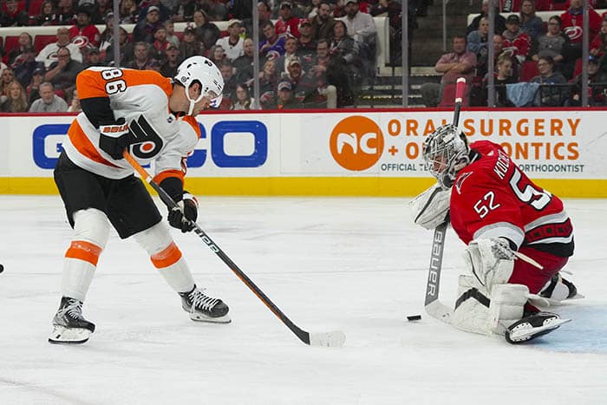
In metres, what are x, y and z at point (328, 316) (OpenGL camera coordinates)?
(0.09, -0.44, -7.72)

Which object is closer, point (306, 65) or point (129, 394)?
point (129, 394)

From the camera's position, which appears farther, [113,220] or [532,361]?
[113,220]

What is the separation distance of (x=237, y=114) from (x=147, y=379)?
1298 cm

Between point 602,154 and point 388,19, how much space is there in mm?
2294

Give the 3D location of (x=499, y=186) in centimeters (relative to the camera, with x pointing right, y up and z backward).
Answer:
(66, 5, -671)

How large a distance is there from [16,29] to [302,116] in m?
3.38

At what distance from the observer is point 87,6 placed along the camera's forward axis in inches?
774

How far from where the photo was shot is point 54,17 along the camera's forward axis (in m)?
20.1

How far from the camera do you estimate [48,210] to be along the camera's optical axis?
641 inches

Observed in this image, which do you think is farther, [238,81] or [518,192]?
[238,81]

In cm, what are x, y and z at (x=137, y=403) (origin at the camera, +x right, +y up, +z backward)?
(-43, -52, -518)

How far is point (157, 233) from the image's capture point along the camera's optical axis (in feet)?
24.1

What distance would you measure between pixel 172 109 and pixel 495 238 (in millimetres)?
1410

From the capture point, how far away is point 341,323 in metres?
7.42

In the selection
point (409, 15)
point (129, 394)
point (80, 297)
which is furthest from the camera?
point (409, 15)

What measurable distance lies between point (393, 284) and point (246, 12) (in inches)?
388

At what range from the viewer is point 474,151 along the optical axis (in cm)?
705

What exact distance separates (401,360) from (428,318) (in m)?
1.30

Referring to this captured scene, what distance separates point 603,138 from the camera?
17.0 m

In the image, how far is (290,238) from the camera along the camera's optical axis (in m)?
12.3

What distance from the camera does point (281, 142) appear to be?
18.5 meters

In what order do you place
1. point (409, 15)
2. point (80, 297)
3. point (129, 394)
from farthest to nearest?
point (409, 15) → point (80, 297) → point (129, 394)
